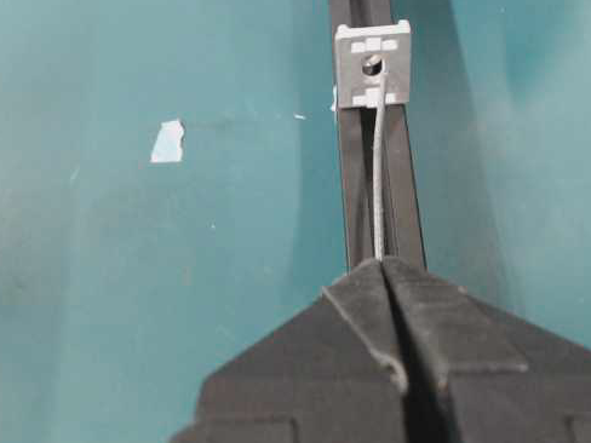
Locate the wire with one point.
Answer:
(377, 174)

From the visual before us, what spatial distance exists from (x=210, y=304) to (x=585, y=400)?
167 millimetres

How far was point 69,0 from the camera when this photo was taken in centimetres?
32.5

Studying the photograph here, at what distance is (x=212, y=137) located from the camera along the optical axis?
27.6 cm

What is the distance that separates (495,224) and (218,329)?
0.301 ft

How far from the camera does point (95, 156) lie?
10.84 inches

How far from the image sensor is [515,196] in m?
0.249

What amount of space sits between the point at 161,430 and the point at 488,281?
10.4 centimetres

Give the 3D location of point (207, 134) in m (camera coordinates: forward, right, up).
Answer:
(0.277, -0.030, 0.030)

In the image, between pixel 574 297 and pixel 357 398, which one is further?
pixel 574 297

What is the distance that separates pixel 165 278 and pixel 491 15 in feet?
0.521

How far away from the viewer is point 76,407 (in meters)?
0.222

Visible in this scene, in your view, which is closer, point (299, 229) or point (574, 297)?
point (574, 297)

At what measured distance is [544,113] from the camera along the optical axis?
0.268 m

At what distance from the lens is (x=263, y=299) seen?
23.6cm

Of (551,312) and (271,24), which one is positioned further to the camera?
(271,24)

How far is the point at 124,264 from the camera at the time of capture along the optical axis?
0.815ft

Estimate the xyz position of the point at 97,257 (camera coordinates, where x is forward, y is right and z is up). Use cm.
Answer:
(25.1, -6.3, -1.1)
